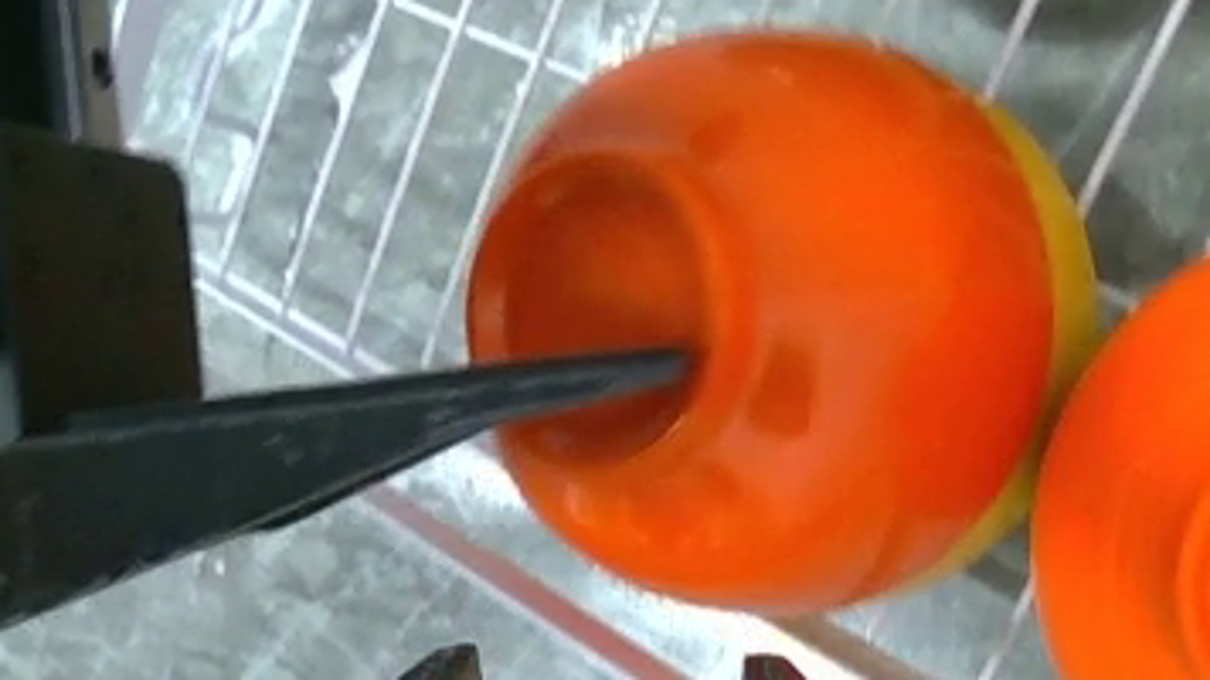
From the image, the width of the orange bowl at <797, 209> is estimated at 9.8 cm.
The z-distance from the camera to the orange bowl at <797, 209> is 20.6 cm.
